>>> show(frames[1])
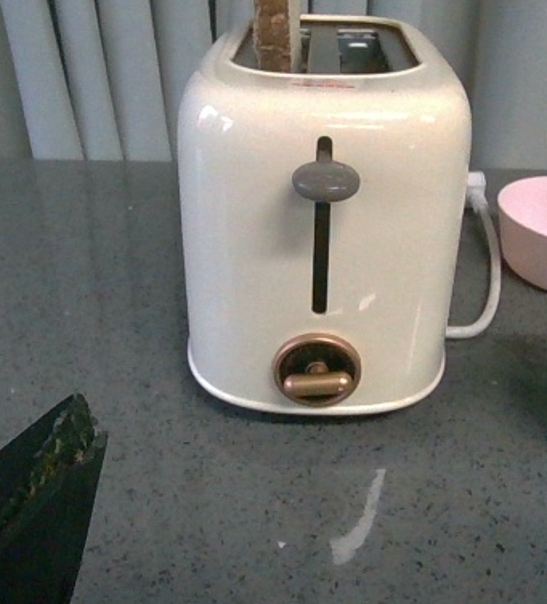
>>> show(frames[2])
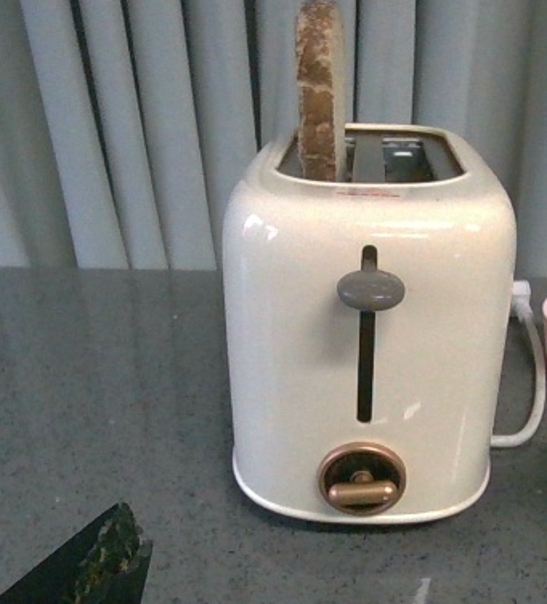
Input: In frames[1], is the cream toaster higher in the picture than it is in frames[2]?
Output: Yes.
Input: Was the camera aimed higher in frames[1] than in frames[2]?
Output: No.
